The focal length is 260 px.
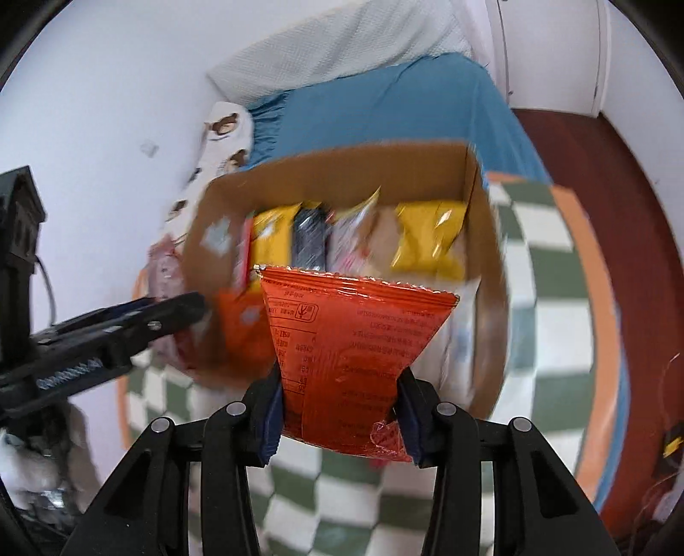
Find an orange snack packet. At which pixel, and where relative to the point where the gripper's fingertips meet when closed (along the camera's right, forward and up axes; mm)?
(351, 342), offset (3, -41, 19)

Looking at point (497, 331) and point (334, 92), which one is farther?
point (334, 92)

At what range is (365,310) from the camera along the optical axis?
0.087 m

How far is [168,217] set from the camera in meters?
1.130

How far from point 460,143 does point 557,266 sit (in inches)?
7.55

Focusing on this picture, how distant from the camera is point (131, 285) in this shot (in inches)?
37.55

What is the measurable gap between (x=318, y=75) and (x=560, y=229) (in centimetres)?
162.6

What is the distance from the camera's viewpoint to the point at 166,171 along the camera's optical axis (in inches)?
42.85

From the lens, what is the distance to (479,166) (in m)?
0.207

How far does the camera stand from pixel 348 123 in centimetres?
114.4

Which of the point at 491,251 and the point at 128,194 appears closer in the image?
the point at 491,251

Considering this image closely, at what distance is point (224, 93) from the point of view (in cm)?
128.2

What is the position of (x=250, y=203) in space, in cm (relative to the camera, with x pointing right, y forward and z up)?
(-13.8, 37.6, 13.6)

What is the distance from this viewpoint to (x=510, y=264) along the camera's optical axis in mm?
270

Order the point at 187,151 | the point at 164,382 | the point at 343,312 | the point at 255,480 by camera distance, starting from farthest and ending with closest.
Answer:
the point at 187,151
the point at 164,382
the point at 255,480
the point at 343,312

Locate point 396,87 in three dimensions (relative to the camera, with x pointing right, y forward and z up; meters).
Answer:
(0.301, 1.064, 1.076)

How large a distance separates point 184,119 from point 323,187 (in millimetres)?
1460

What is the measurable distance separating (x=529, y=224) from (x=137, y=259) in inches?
55.82
